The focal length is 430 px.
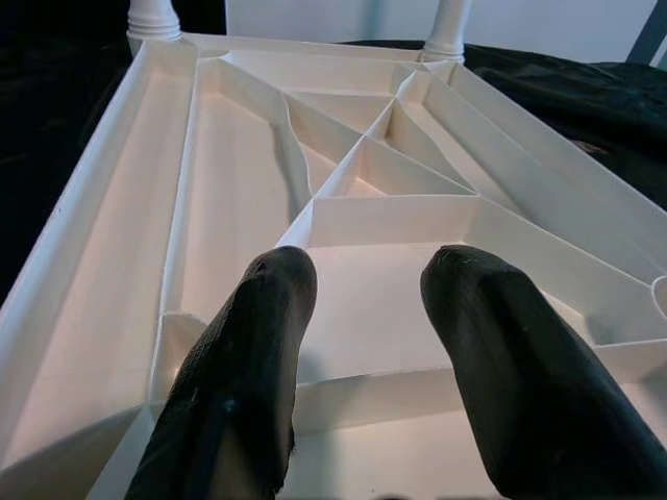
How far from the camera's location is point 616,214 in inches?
11.10

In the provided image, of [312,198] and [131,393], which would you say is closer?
[131,393]

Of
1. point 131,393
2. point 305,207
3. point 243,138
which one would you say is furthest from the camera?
point 243,138

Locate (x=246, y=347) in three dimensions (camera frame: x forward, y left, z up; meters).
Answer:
(0.063, 0.013, -0.014)

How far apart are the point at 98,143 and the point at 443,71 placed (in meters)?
0.377

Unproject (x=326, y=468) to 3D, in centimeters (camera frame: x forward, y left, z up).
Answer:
(14.3, 0.4, -7.3)

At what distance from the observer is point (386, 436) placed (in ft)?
0.500

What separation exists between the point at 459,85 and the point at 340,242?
12.24 inches

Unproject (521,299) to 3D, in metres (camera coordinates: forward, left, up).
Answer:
(0.069, -0.030, -0.008)

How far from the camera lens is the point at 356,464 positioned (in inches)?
5.67

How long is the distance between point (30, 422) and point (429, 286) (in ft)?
0.456

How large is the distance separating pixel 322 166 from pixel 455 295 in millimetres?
251

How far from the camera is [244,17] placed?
598 mm

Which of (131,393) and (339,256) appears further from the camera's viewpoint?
(339,256)

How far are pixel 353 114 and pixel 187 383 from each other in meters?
0.325

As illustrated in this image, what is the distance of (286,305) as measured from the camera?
7.4 cm

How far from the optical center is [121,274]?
7.82 inches

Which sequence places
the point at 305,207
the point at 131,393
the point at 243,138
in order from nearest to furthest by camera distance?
the point at 131,393, the point at 305,207, the point at 243,138

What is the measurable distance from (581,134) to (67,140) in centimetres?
46.9

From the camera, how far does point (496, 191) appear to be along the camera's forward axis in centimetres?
33.0

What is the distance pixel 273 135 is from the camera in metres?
0.346

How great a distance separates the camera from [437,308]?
97 millimetres

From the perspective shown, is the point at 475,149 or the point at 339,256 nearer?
the point at 339,256
